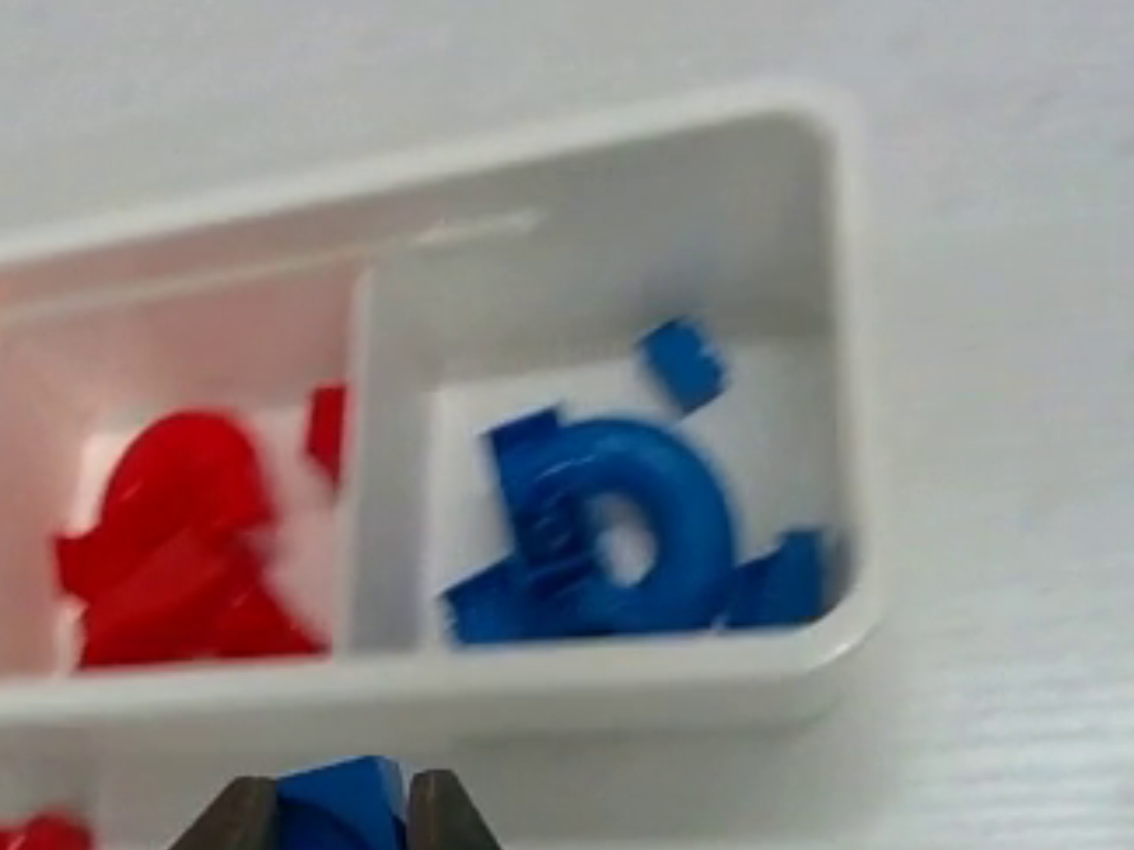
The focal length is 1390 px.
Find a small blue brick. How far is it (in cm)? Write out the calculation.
Location: (680, 355)
Opposite edges: (658, 326), (709, 402)
Apparent size = √((709 − 658)² + (402 − 326)²) = 92 px
Physical size ≈ 1.8 cm
Depth = focal length × physical size ÷ apparent size = 1390 × 1.8 ÷ 92 = 27.2 cm
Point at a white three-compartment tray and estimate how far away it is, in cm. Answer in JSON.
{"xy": [477, 281], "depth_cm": 26.1}
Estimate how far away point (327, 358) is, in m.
0.290
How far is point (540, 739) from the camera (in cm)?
26.2
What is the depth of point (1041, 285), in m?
0.254
